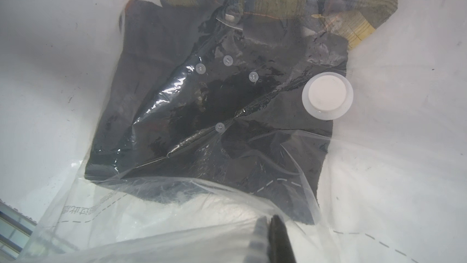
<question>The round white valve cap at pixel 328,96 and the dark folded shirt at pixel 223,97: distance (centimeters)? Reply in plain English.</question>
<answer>Taking depth into account, the round white valve cap at pixel 328,96 and the dark folded shirt at pixel 223,97 are 11.5 centimeters apart.</answer>
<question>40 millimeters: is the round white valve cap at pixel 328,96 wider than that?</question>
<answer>yes</answer>
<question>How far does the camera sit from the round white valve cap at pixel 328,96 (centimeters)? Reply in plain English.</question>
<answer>The distance from the camera to the round white valve cap at pixel 328,96 is 20.1 centimeters.</answer>
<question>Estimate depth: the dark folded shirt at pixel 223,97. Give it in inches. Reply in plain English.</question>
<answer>Measured from the camera, the dark folded shirt at pixel 223,97 is 8.3 inches away.</answer>
